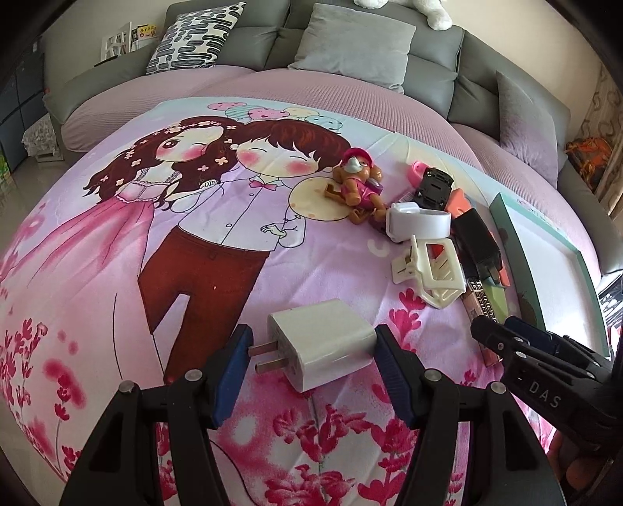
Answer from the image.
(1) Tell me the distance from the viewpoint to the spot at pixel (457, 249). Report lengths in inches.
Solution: approximately 7.3 in
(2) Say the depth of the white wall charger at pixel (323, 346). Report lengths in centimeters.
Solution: approximately 9.9 cm
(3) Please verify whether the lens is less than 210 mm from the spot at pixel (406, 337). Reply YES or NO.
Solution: YES
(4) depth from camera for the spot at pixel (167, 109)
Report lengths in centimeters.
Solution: approximately 30.0 cm
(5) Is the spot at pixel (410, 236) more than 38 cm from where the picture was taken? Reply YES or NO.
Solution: NO
